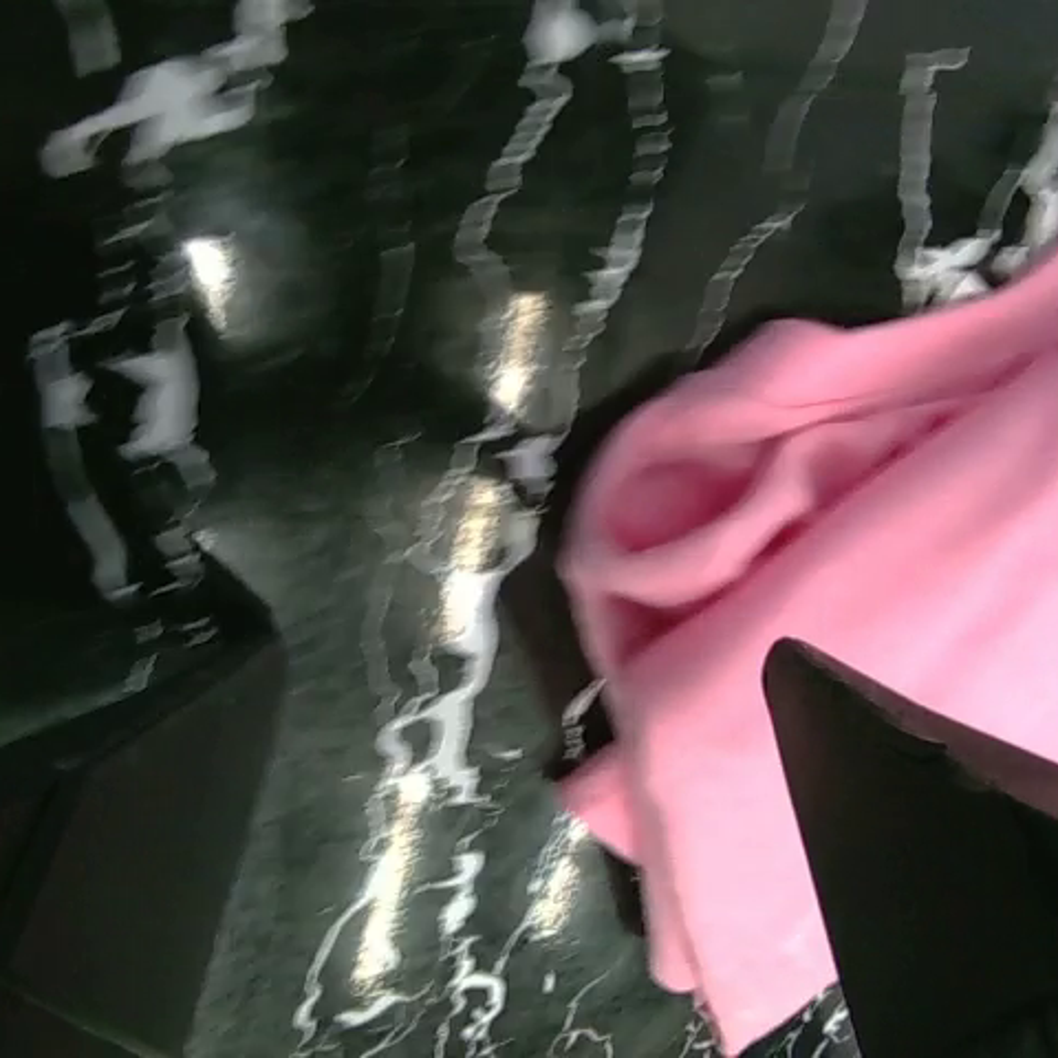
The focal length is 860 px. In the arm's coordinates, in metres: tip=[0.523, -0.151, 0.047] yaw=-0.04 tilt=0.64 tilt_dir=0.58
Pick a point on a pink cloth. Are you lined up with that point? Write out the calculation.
Pink cloth: pixel (970, 497)
Where the gripper would land if lowered straight down: (459, 587)
Gap right in the picture ≈ 0.104 m
Gap up in the picture ≈ 0.009 m
Picture right, in the arm's axes = (cos(yaw), sin(yaw)) = (cos(-0.04), sin(-0.04)) = (0.999, -0.040)
Picture up, in the arm's axes = (-sin(yaw), cos(yaw)) = (0.040, 0.999)
Move = gap right × picture right + gap up × picture up = 0.104 × (0.999, -0.040) + 0.009 × (0.040, 0.999) = (0.104, 0.005) m
Target = tip + move = (0.523, -0.151) + (0.104, 0.005) = (0.627, -0.146) m
Distance to move = √(0.104² + 0.005²) = 0.104 m
Lined up (within 0.02 m)? 0.104 ≥ 0.02, so no
